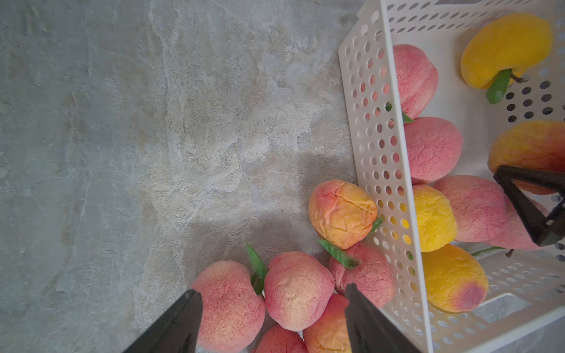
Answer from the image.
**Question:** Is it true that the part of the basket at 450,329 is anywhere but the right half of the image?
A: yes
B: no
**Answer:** B

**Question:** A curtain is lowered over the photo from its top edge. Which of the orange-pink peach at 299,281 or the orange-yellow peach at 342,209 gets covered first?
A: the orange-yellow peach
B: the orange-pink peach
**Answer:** A

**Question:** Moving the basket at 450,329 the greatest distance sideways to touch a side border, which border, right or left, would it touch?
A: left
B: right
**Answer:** A

